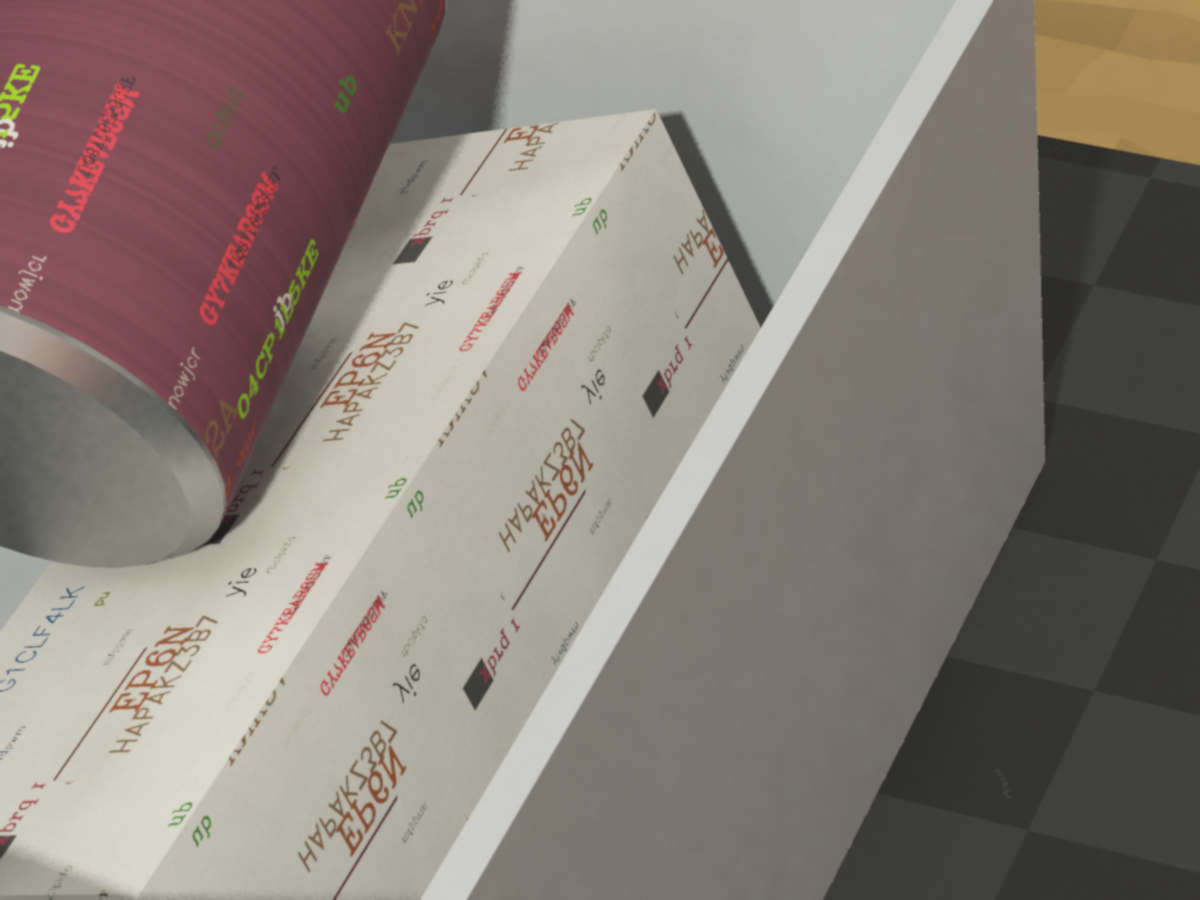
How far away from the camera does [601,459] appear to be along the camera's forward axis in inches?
28.73

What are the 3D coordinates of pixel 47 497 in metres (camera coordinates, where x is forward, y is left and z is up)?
(0.681, 0.087, -0.007)

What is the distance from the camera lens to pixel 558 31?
2.556 feet

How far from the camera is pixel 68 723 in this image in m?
0.667

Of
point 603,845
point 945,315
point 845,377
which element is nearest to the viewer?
point 603,845

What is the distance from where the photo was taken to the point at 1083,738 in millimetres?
754

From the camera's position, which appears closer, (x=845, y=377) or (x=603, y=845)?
(x=603, y=845)

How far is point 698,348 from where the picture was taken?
0.758 meters

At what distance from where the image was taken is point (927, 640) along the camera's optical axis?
2.488 ft

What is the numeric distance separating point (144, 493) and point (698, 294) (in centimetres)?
13.1

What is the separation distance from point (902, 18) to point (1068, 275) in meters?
0.118

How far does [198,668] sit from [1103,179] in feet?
0.910

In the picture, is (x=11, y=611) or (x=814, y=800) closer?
(x=814, y=800)

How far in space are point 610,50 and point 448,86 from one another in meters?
0.037

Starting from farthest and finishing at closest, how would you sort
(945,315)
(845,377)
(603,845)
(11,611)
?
(11,611), (945,315), (845,377), (603,845)

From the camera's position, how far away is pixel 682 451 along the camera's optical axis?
751mm

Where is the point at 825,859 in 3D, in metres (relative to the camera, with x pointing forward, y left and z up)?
(0.727, -0.038, -0.069)

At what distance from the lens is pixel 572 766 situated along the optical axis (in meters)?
0.602

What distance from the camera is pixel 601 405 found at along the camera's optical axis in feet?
2.398

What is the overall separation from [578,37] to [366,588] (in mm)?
147

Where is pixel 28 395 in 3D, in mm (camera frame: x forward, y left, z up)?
(654, 87, 8)

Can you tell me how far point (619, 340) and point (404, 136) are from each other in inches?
3.71

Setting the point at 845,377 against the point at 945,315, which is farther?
the point at 945,315
